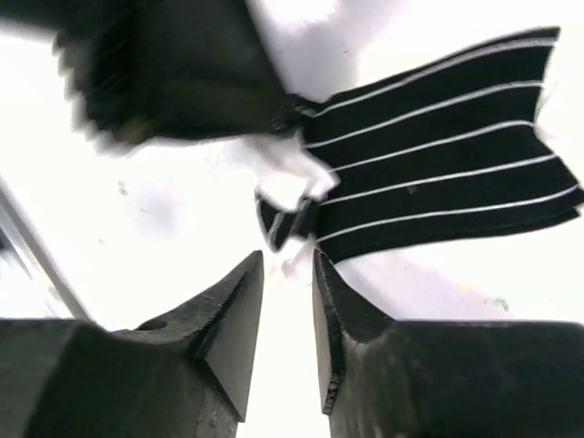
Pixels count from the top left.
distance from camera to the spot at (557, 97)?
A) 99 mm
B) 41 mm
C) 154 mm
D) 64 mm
C)
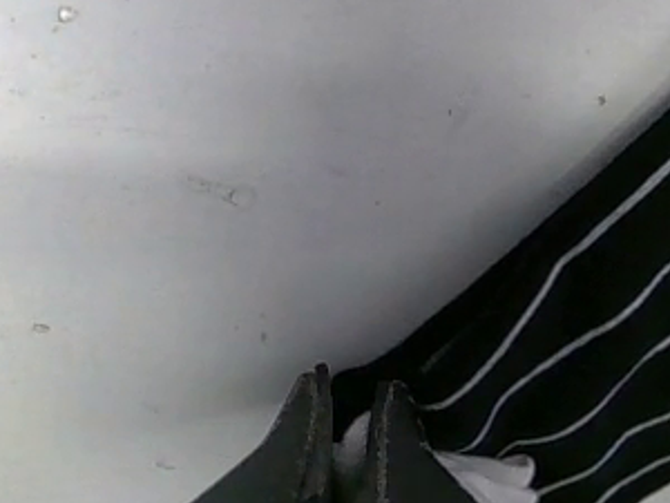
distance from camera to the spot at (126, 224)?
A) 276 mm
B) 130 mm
B)
